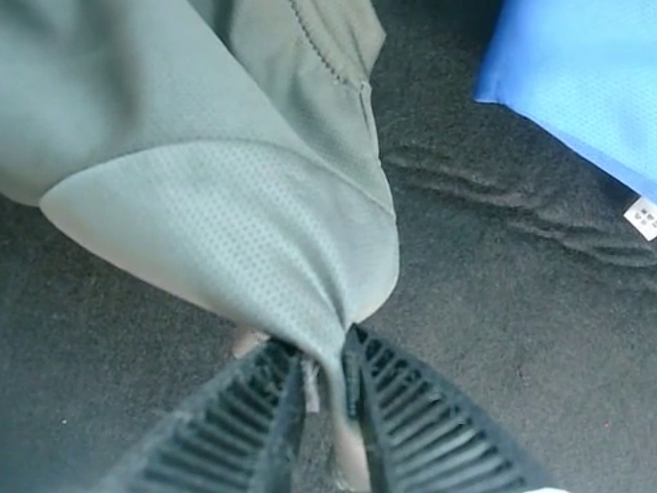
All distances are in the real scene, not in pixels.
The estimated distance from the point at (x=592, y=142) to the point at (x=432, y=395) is 9 centimeters.
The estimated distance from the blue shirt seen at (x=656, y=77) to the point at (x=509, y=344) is 12 centimeters.
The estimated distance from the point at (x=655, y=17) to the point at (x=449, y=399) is 12 centimeters.
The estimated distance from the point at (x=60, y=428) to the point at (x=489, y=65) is 19 centimeters.
